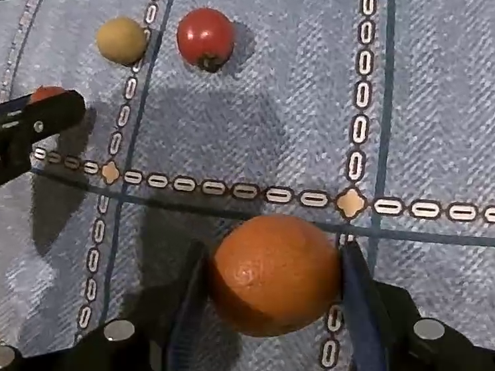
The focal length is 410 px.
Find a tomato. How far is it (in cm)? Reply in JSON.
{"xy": [206, 32], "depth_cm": 18.9}
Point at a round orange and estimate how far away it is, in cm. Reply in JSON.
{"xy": [276, 269], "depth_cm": 10.6}
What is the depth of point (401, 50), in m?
0.179
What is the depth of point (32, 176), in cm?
22.9
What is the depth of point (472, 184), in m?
0.155
